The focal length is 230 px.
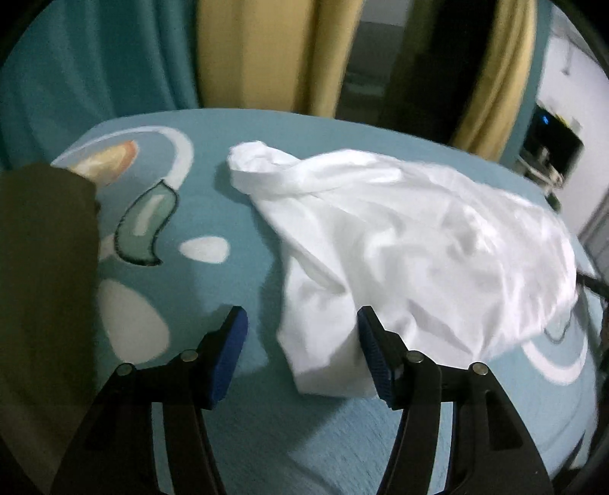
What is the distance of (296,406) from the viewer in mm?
96

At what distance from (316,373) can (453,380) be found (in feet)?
0.21

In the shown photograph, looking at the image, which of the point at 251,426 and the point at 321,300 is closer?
the point at 251,426

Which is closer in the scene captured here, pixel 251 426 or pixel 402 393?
pixel 402 393

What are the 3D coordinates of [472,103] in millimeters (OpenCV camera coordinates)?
(644, -546, 585)

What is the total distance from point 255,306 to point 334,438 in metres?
0.08

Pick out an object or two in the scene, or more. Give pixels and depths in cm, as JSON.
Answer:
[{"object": "shirt", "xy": [411, 244], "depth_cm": 15.6}, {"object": "tabletop", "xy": [212, 213], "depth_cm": 17.0}]

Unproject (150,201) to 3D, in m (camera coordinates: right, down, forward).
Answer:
(-0.128, -0.040, 0.167)

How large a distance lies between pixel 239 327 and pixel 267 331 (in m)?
0.02

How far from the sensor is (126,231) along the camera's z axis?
14.4 cm

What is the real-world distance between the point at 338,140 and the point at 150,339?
298 mm

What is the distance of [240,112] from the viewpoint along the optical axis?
0.32 metres

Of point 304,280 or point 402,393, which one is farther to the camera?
point 304,280

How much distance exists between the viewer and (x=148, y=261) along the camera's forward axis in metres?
0.13

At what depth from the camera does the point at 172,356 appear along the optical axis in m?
0.10

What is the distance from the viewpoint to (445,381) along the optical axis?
6.1 centimetres

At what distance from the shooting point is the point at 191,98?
0.31m

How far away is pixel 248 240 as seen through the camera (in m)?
0.16
